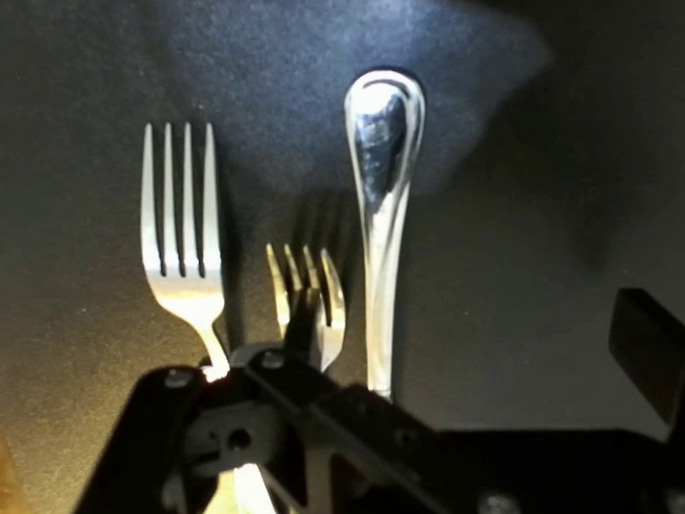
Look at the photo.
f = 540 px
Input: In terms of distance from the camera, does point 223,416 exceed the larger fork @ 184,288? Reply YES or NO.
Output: NO
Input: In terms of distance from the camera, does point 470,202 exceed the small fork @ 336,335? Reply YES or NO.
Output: NO
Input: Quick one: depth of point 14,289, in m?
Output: 0.211 metres
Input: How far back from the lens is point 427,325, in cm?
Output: 19.1 centimetres
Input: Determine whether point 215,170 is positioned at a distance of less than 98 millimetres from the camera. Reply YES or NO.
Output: NO
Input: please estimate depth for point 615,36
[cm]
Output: 13.8 centimetres
